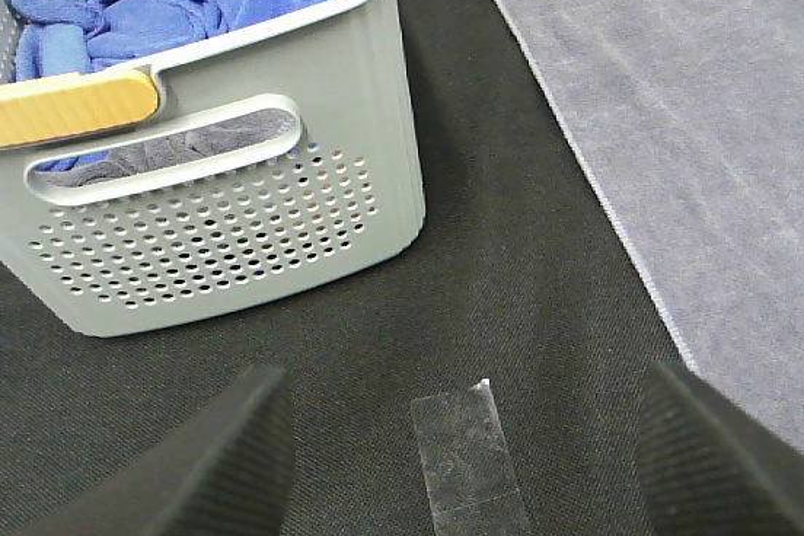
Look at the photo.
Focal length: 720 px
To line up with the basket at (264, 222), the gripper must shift left.
